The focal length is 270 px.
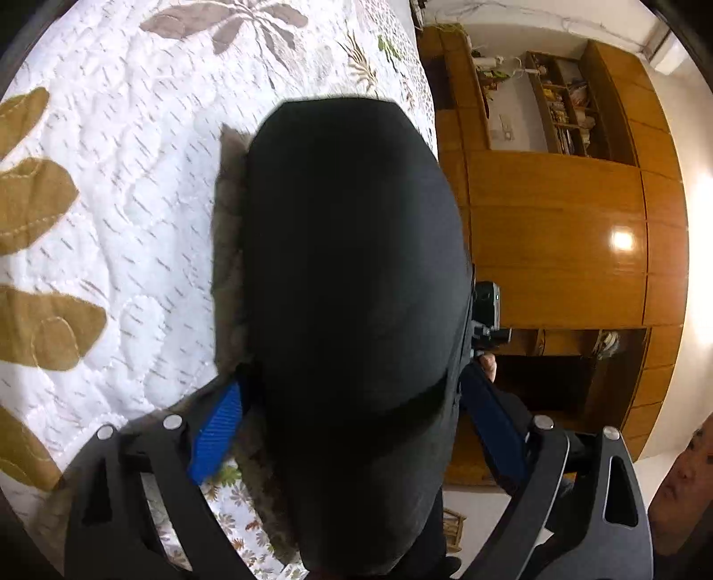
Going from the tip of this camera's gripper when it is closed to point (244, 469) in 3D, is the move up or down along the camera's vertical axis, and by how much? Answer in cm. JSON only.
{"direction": "down", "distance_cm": 4.9}

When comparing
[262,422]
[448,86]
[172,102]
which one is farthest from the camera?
[448,86]

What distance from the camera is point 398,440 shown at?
0.097 m

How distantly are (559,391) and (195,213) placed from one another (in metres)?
2.873

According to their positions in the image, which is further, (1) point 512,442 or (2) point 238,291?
(2) point 238,291

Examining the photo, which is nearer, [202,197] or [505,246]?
[202,197]

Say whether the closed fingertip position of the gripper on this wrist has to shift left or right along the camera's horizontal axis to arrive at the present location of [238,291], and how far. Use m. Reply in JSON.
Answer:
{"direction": "left", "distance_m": 0.050}

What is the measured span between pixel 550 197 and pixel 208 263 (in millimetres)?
1829

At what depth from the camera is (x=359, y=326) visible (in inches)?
3.52

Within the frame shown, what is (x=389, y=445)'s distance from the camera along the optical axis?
0.096 meters

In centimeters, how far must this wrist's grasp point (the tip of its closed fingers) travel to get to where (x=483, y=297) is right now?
35.5

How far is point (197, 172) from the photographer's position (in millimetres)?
82

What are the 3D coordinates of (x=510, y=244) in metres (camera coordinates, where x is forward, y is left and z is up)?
(1.465, -0.912, 0.299)

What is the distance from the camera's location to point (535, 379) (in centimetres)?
207.7

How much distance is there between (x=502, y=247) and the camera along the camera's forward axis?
4.883 feet

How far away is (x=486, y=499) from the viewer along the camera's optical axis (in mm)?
1759

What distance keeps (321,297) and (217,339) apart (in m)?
0.046

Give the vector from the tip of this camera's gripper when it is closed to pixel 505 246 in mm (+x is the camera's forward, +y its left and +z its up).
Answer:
(1349, -886, 318)

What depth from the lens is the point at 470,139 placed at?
1.443 meters

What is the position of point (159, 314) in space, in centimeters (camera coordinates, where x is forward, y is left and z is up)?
(7.1, 6.4, -0.7)

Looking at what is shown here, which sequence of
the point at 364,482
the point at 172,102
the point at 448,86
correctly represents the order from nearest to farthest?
the point at 172,102 → the point at 364,482 → the point at 448,86

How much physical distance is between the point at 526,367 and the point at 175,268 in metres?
2.665

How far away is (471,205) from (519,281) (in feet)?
1.817

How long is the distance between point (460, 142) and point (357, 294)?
1.801 meters

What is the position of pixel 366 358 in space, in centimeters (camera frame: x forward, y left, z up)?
(9.0, -0.3, -2.2)

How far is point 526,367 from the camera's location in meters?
2.108
